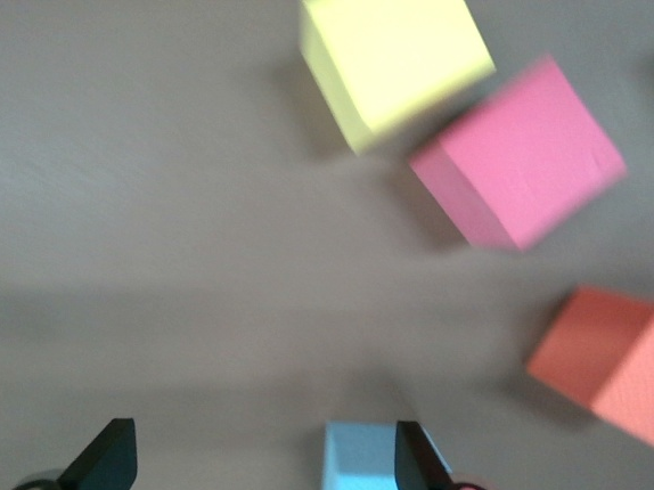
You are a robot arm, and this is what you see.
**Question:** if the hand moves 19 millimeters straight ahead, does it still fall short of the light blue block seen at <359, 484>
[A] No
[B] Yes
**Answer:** B

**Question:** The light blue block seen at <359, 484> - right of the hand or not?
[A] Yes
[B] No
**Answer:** A

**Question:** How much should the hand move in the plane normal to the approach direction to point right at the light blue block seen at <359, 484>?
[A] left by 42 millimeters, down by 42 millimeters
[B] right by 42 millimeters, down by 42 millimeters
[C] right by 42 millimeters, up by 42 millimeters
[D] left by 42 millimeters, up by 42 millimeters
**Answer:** B

